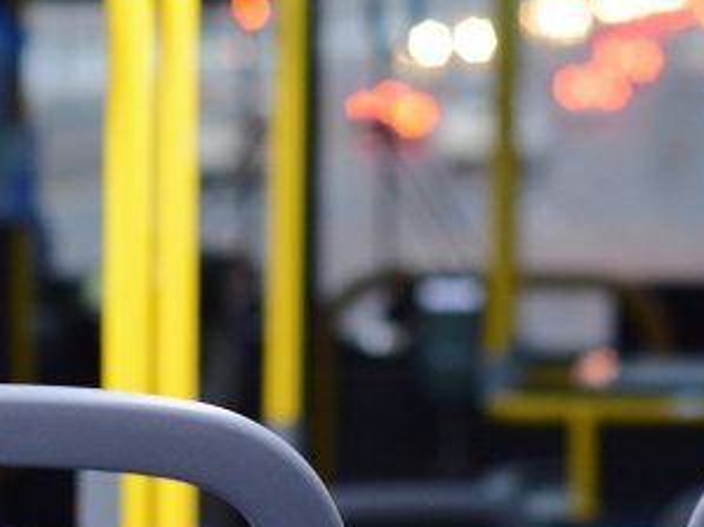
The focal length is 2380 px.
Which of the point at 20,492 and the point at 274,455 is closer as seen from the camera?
the point at 274,455

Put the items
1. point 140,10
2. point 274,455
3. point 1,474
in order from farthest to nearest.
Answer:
point 1,474, point 140,10, point 274,455

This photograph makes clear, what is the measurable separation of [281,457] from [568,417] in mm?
3855

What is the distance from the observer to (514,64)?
4.73m

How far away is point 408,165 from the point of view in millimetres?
4885

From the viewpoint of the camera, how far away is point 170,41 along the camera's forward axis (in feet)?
6.15

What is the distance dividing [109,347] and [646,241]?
320 cm

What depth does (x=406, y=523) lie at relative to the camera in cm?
453

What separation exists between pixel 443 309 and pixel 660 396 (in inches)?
21.5

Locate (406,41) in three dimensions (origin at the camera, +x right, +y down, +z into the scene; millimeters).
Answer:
(109, -448, 4799)

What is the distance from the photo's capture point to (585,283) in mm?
4963

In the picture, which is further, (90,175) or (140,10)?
(90,175)

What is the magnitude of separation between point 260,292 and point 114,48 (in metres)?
3.16

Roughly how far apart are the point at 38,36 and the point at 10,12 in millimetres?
75

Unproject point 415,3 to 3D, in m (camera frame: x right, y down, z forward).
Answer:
(0.13, -0.52, 4.77)

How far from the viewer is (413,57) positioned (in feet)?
15.8

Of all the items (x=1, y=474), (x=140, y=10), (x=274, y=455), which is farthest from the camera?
(x=1, y=474)

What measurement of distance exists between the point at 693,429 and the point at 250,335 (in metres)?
0.92

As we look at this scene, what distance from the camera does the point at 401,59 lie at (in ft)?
15.8

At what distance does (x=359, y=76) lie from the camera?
4853 mm

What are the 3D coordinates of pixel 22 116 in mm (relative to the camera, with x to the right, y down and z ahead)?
(-657, -293, 4715)

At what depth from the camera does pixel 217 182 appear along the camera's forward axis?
15.8ft

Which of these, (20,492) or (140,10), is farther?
(20,492)
